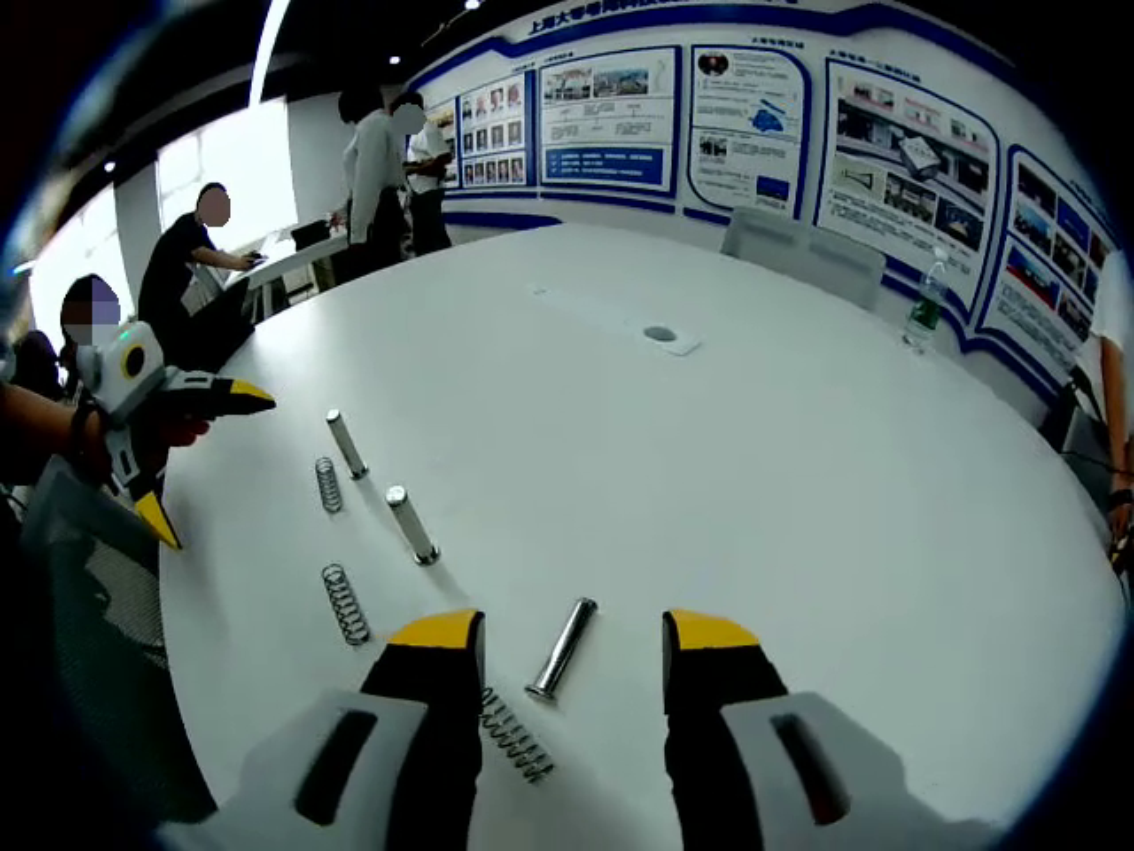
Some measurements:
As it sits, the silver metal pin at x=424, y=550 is 5.8 centimeters tall.
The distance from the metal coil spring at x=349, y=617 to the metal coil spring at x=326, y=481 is 12.0 centimeters.
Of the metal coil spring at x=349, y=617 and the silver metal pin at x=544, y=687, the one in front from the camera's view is the silver metal pin.
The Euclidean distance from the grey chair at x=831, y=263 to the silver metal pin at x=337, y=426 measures 97.7 centimeters.
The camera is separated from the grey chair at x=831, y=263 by 65.8 centimeters.
